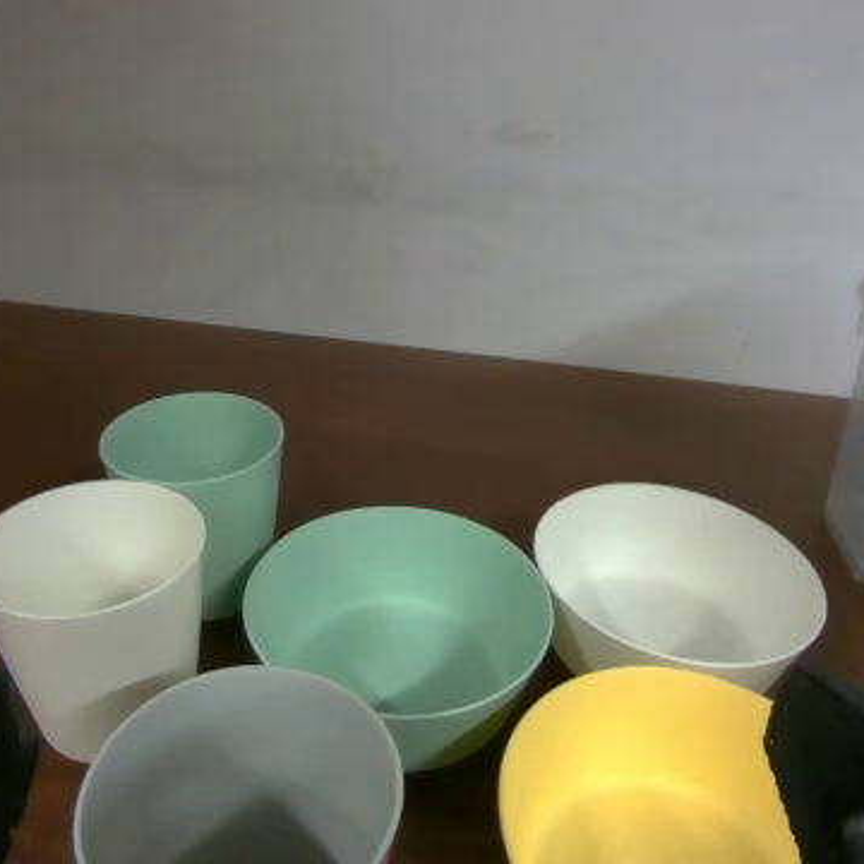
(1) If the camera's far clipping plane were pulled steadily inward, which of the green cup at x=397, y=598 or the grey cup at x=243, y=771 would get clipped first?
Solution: the green cup
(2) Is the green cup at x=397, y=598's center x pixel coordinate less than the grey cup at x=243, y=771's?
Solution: no
